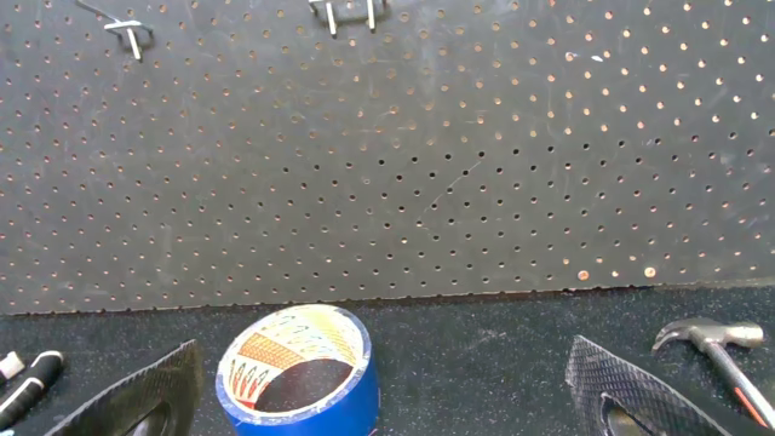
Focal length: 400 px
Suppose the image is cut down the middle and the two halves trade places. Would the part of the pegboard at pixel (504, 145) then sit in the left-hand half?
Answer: yes
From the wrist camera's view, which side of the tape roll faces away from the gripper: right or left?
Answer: left
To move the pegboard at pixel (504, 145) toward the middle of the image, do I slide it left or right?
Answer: left
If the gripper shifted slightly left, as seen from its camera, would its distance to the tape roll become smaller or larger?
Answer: smaller
